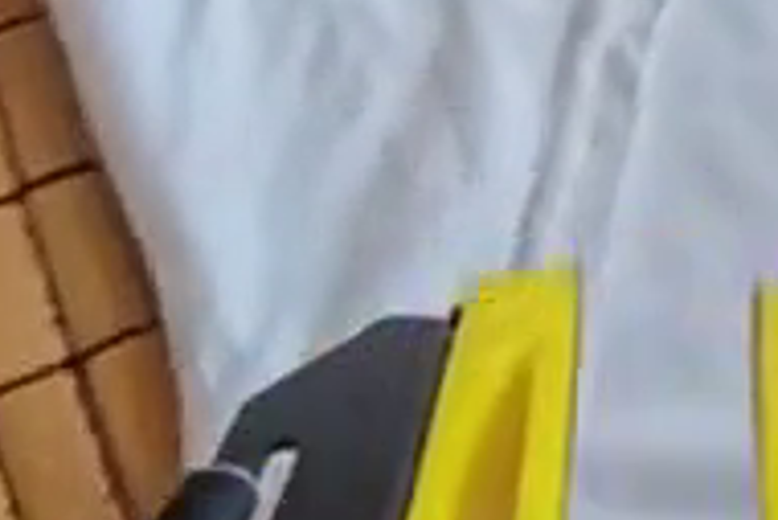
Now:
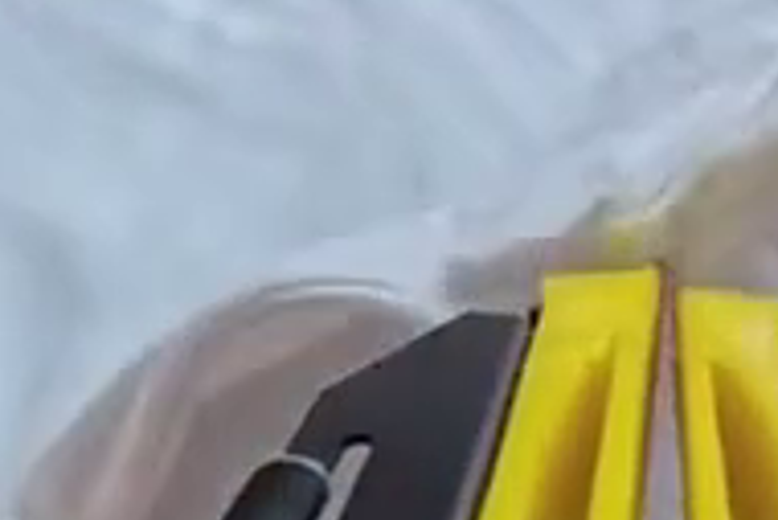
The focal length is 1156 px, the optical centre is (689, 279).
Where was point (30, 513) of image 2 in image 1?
out of view
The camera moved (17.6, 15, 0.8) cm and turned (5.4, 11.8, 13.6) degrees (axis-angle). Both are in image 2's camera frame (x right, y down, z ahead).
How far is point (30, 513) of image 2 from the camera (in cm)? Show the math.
In image 1: out of view, so can't triangulate
Estimated depth ≈ 19.7 cm
